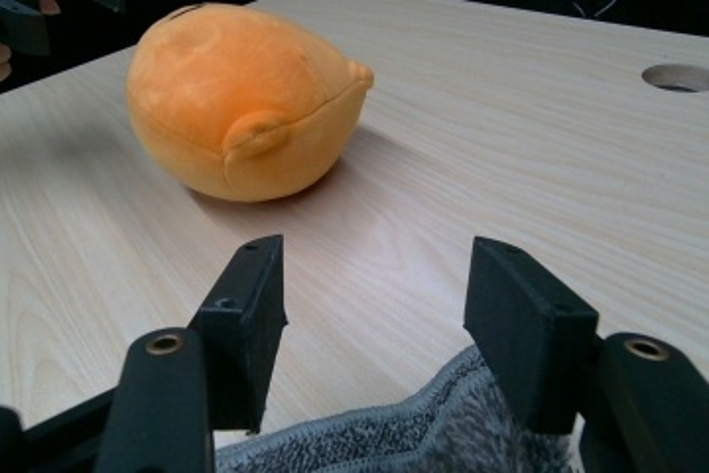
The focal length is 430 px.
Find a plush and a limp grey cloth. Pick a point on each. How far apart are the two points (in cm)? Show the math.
Plush: at (247, 93), depth ~ 20.7 cm
Limp grey cloth: at (416, 438), depth ~ 13.3 cm
Gap in the image plane ~ 14.9 cm
Depth gap = 20.7 - 13.3 = 7.4 cm
Straight-line distance = sqrt(gap in the image plane**2 + depth gap**2) = sqrt(14.9**2 + 7.4**2) = 16.6 cm
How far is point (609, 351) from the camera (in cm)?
6.4
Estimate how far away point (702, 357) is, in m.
0.167
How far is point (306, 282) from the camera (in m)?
0.222
